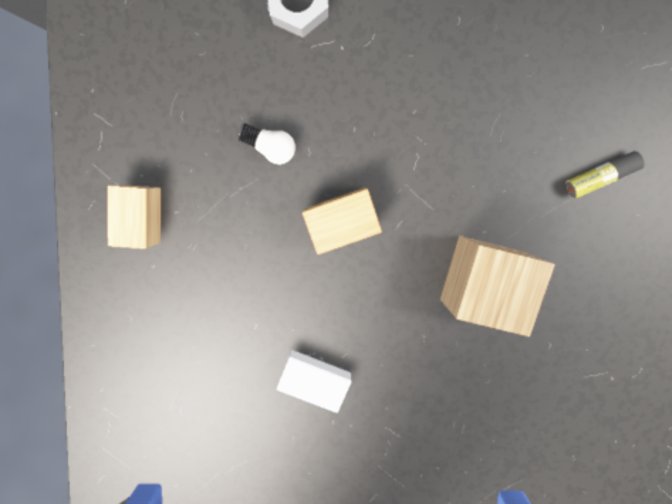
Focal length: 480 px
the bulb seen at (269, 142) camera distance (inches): 13.2
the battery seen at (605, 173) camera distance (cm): 34.4
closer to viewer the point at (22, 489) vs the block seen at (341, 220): block seen at (341, 220)
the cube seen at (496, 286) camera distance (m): 0.319
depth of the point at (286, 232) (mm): 365
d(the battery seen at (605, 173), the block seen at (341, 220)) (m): 0.191
